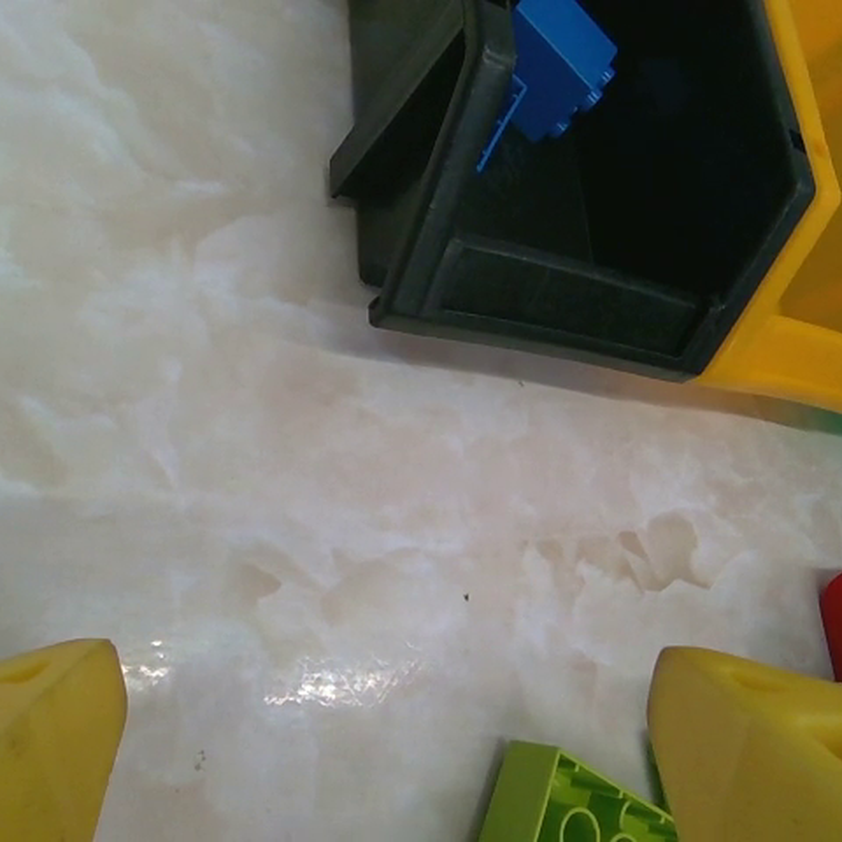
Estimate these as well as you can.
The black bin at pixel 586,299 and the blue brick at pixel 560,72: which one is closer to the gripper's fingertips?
the black bin

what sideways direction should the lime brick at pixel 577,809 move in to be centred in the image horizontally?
left

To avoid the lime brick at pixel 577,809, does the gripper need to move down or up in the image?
up

